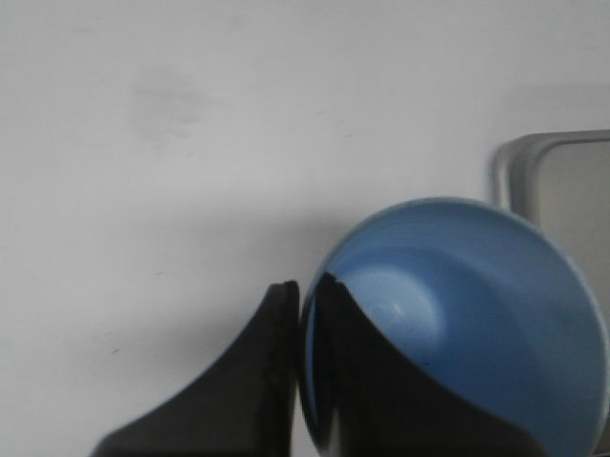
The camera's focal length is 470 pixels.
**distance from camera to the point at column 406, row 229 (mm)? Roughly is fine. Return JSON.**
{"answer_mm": 169}

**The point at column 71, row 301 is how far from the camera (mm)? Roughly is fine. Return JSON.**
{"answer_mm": 236}

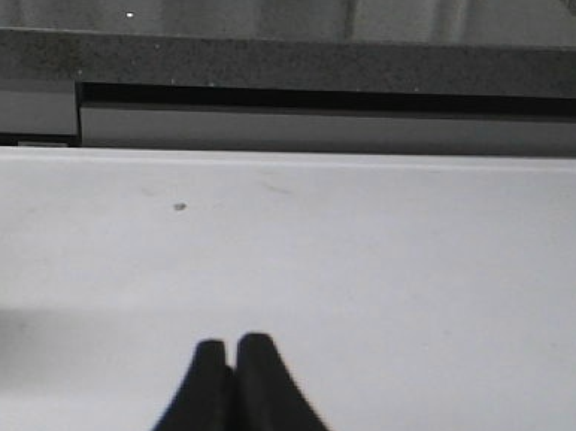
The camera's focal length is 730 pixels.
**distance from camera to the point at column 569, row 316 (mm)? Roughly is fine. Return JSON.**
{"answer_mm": 434}

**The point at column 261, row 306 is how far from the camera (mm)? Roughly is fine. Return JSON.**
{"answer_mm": 418}

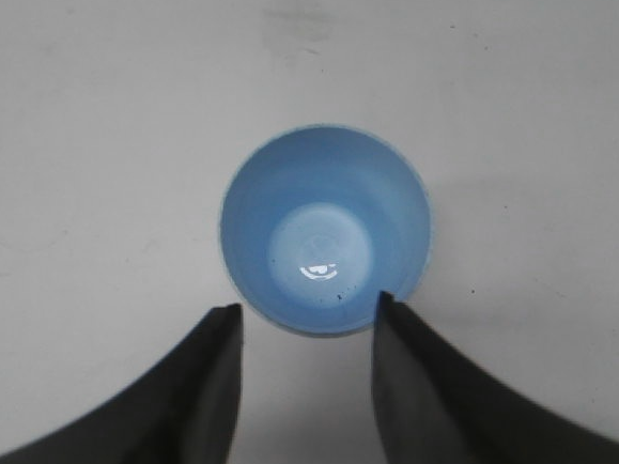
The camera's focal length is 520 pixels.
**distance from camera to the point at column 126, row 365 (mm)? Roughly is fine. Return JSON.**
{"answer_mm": 252}

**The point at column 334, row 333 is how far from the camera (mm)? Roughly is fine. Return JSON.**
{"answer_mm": 186}

